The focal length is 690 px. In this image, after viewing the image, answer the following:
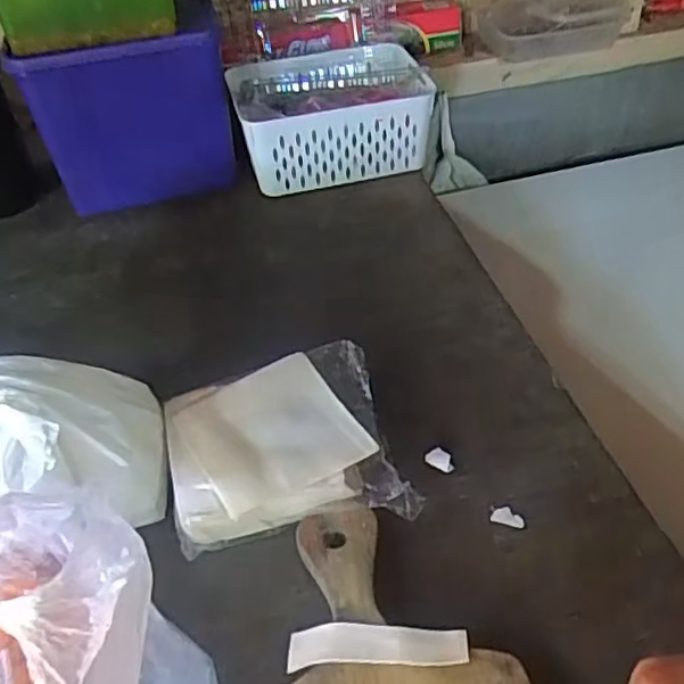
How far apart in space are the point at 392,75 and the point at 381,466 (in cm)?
43.0

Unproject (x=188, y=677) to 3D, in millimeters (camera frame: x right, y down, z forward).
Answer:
(-78, 172, 369)

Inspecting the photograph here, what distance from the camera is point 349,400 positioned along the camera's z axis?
0.474 meters

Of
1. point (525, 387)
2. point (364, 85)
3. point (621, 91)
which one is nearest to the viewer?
point (525, 387)

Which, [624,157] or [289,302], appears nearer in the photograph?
[289,302]

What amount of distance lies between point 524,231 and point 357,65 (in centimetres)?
31.9

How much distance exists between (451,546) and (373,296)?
24.5 centimetres

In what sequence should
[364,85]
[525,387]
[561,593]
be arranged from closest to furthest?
[561,593] → [525,387] → [364,85]

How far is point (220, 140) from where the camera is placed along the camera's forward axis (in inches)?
28.27

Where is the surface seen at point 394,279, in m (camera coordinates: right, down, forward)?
(0.047, -0.056, 0.619)

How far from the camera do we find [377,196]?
726 millimetres

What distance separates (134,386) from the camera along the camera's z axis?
478mm

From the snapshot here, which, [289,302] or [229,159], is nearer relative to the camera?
[289,302]

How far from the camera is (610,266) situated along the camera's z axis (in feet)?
3.144

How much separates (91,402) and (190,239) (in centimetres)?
29.2

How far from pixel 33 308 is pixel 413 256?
1.137ft

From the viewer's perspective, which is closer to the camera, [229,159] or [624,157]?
[229,159]

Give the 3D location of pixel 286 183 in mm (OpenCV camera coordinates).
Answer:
(-59, -168, 732)

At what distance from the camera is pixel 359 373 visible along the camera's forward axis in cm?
48.3

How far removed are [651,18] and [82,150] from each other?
738mm

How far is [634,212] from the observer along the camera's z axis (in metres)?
0.945

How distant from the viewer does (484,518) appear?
44.5 centimetres

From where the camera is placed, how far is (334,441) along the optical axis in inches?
17.67
